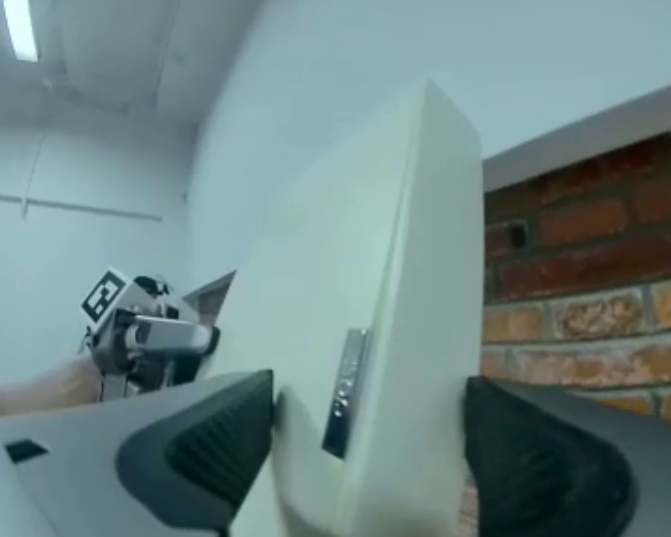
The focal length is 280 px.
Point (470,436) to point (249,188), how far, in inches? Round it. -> About 35in
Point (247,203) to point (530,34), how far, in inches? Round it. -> About 32in
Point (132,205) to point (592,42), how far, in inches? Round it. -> About 116in
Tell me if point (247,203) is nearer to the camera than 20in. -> No
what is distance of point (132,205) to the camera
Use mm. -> About 2241mm
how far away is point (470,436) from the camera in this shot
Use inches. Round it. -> About 3in
